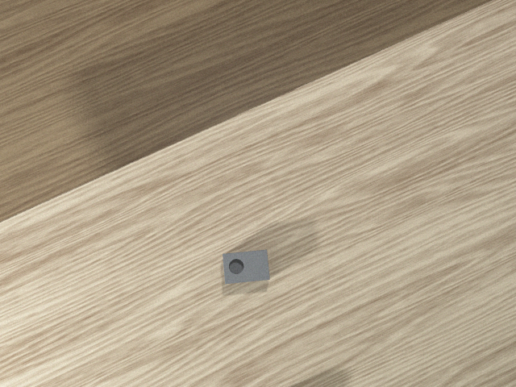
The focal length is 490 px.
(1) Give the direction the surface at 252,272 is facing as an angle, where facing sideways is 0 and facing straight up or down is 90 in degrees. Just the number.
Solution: 90
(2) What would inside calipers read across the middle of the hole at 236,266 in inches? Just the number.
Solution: 0.8
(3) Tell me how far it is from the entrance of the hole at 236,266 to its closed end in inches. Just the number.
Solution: 0.4
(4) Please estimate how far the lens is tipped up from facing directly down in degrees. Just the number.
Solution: 9
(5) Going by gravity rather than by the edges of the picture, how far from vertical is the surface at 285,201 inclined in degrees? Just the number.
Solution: 90
